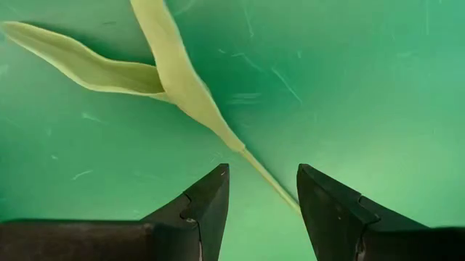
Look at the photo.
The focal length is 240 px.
[request] Find how much the pale green flower stem near (272, 182) is above or below the end effector axis, per the wrist camera.
1: up by 3.1 cm
2: down by 3.1 cm
[reply] 2: down by 3.1 cm
[request] If the end effector travels 7.2 cm straight along where it's pointed, does it stop short of the pale green flower stem near (272, 182)?
1: No
2: Yes
[reply] 1: No
